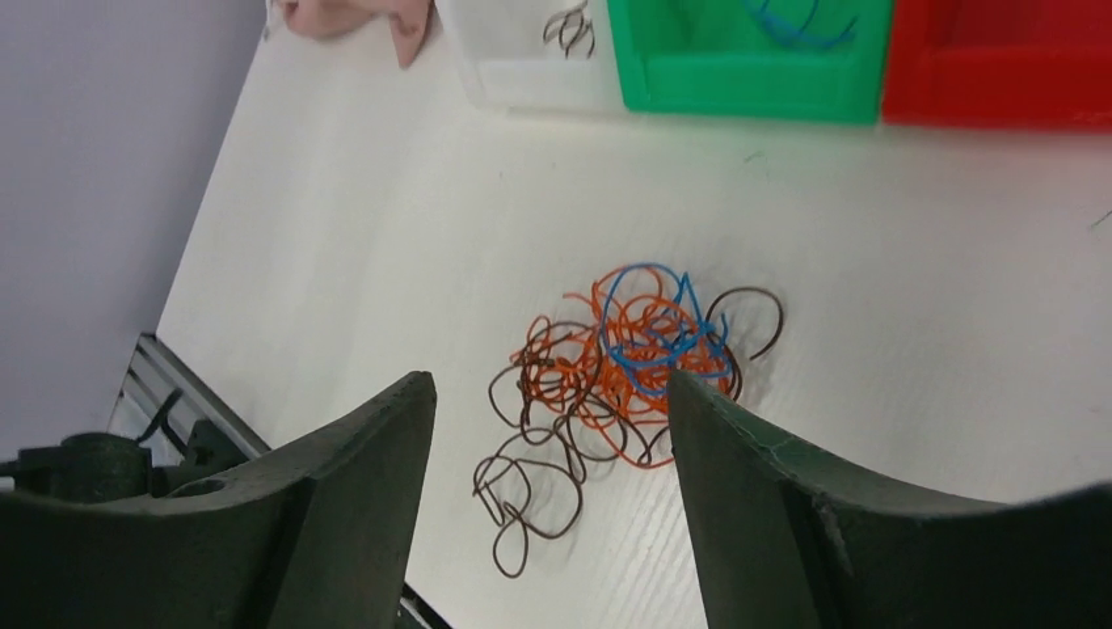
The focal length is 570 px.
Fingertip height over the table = 14.7 cm.
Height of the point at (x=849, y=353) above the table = 0.0 cm.
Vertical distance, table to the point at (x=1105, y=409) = 0.0 cm.
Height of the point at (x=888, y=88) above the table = 4.0 cm.
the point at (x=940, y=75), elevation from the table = 4.3 cm.
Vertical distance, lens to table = 27.0 cm.
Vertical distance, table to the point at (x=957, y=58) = 4.7 cm.
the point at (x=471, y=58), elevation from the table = 4.8 cm.
